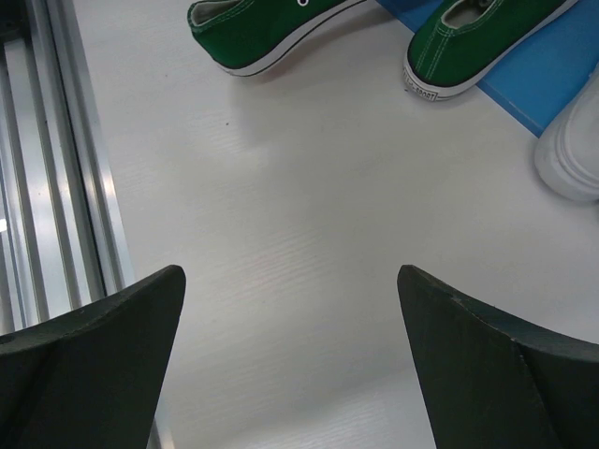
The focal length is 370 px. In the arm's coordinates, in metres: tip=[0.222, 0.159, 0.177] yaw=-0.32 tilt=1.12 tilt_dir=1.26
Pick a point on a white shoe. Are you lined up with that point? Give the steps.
White shoe: pixel (566, 153)
Spot straight below the gripper: (298, 299)
Gap right in the image ~ 0.209 m
Gap up in the image ~ 0.107 m
Image right, in the arm's axes = (cos(yaw), sin(yaw)) = (cos(-0.32), sin(-0.32)) = (0.949, -0.315)
Image up, in the arm's axes = (-sin(yaw), cos(yaw)) = (0.315, 0.949)
Move = gap right * image right + gap up * image up = 0.209 * (0.949, -0.315) + 0.107 * (0.315, 0.949) = (0.232, 0.036) m
Goal = tip + move = (0.222, 0.159) + (0.232, 0.036) = (0.454, 0.195) m
Distance to move = sqrt(0.232**2 + 0.036**2) = 0.235 m
Lined up (within 0.02 m)? 0.235 >= 0.02, so no
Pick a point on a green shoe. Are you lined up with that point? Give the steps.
Green shoe: pixel (466, 36)
Spot straight below the gripper: (298, 299)
Gap right in the image ~ 0.135 m
Gap up in the image ~ 0.201 m
Image right, in the arm's axes = (cos(yaw), sin(yaw)) = (cos(-0.32), sin(-0.32)) = (0.949, -0.315)
Image up, in the arm's axes = (-sin(yaw), cos(yaw)) = (0.315, 0.949)
Move = gap right * image right + gap up * image up = 0.135 * (0.949, -0.315) + 0.201 * (0.315, 0.949) = (0.191, 0.148) m
Goal = tip + move = (0.222, 0.159) + (0.191, 0.148) = (0.413, 0.307) m
Distance to move = sqrt(0.191**2 + 0.148**2) = 0.242 m
Lined up (within 0.02 m)? 0.242 >= 0.02, so no
